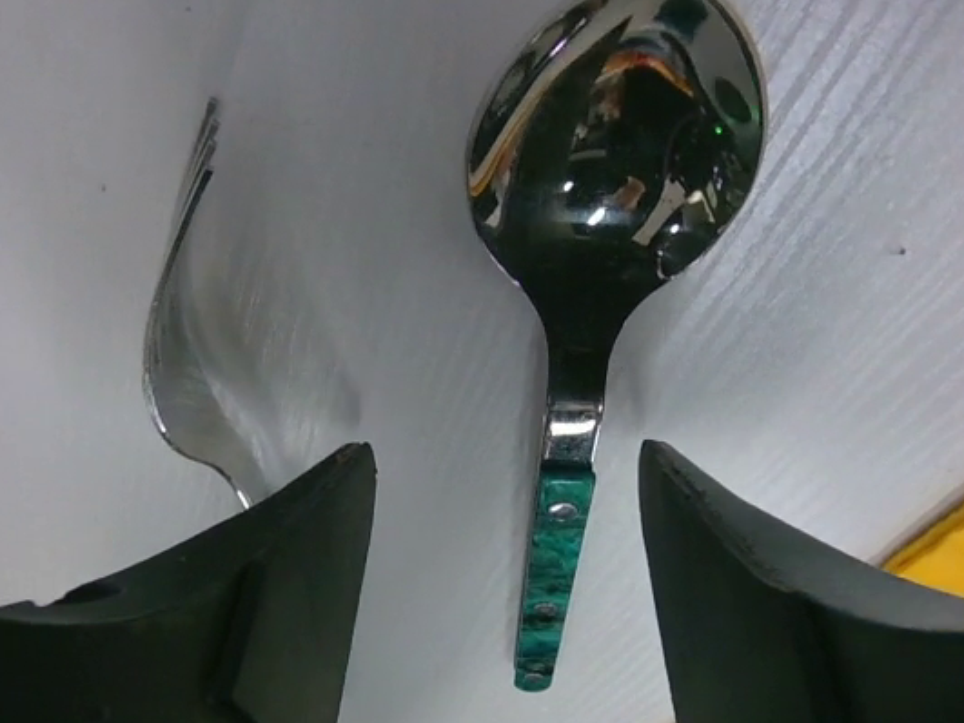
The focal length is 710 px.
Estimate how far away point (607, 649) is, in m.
0.217
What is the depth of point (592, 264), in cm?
11.2
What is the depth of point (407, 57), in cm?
10.0
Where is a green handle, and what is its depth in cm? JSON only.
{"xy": [565, 493], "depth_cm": 15.2}
